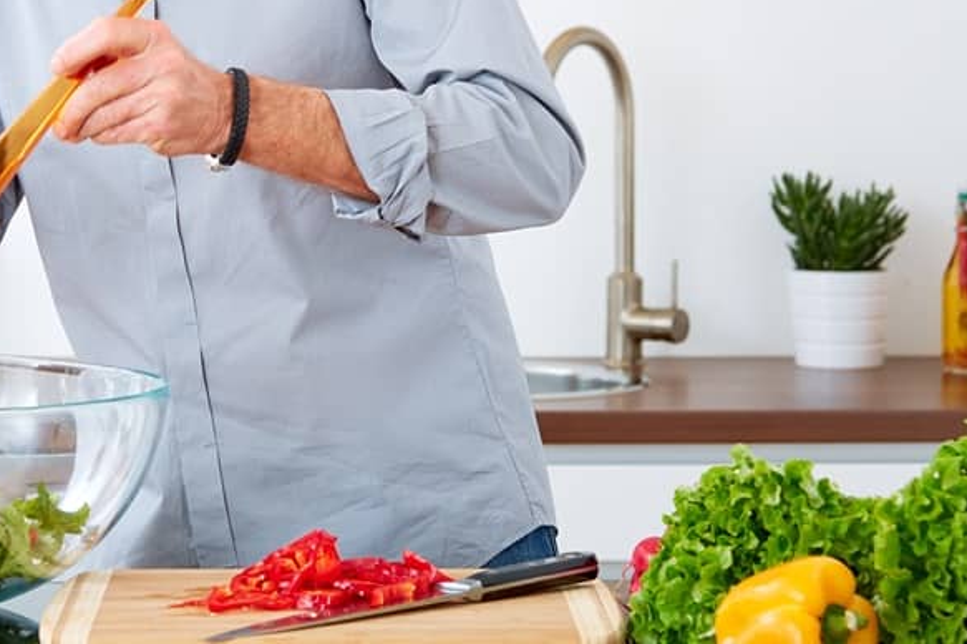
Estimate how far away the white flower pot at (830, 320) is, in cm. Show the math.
Edges: (836, 271), (836, 370)
Real span ≈ 13.5 cm
Span in pixels = 370 − 271 = 99 px
Focal length ≈ 2210 px
Distance from the camera = focal length × real span ÷ span in pixels = 2210 × 13.5 ÷ 99 = 301.4 cm
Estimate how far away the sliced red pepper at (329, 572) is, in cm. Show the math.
Edges: (178, 600), (434, 592)
Real span ≈ 15.6 cm
Span in pixels = √((434 − 178)² + (600 − 592)²) = 256 px
Distance from the camera = focal length × real span ÷ span in pixels = 2210 × 15.6 ÷ 256 = 134.7 cm
